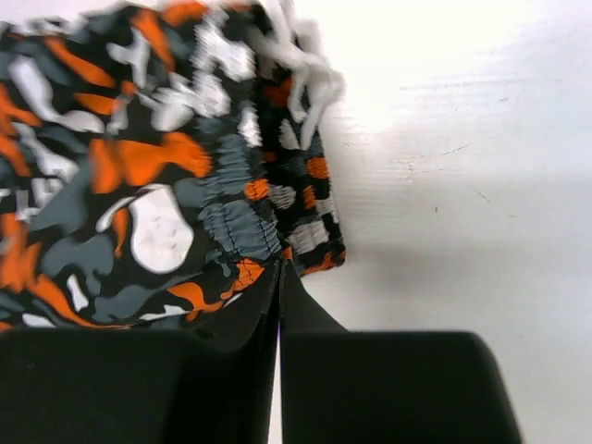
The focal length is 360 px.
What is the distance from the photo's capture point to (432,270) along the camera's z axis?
8.73 inches

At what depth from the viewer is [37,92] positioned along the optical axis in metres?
0.235

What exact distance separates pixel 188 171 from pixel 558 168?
0.192 meters

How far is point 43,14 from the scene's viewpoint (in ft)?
0.815

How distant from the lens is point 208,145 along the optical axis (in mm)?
173

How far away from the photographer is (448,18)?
0.181m

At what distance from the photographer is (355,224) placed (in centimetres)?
22.7

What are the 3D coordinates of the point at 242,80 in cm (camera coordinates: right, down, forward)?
(-2.4, -6.5, 15.7)

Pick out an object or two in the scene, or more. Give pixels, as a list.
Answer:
- shorts (140,185)

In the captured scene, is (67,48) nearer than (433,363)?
No

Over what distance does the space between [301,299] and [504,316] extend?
17.4 centimetres

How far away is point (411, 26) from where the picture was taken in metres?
0.187

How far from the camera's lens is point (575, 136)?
180 mm

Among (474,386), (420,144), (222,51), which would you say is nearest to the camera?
(474,386)

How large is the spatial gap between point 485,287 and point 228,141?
17.1 cm

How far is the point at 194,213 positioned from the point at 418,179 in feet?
0.416

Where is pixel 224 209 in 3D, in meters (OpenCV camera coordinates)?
(-0.035, -0.009, 0.173)

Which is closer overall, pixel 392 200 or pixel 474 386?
pixel 474 386
